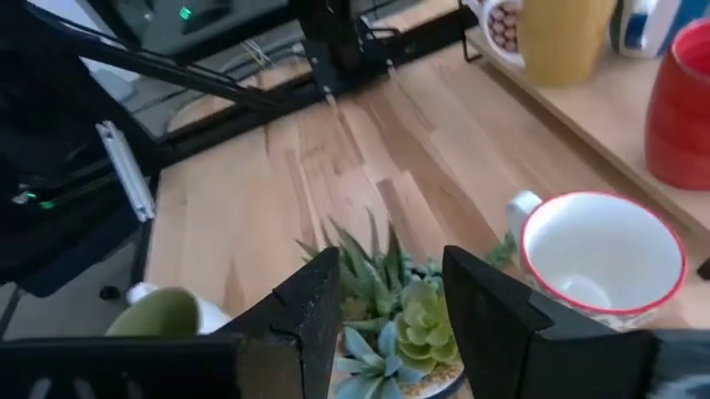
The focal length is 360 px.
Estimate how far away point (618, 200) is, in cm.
23.0
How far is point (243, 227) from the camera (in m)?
0.458
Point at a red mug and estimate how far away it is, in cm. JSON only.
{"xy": [679, 106], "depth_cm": 23.6}
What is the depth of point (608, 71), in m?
0.386
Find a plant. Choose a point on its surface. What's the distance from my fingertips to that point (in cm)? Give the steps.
Where the fingertips would meet: at (396, 261), depth ≈ 10.9 cm
Plant: at (427, 348), depth ≈ 23.4 cm
Forward = object depth − fingertip depth = 23.4 − 10.9 = 12.5 cm
Right of the fingertips ≈ 3.3 cm
Down from the fingertips ≈ 7.8 cm
Distance = √(forward² + right² + down²) = √(12.5² + 3.3² + 7.8²) = 15.1 cm
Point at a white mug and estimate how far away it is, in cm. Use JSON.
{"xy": [602, 253], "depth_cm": 25.2}
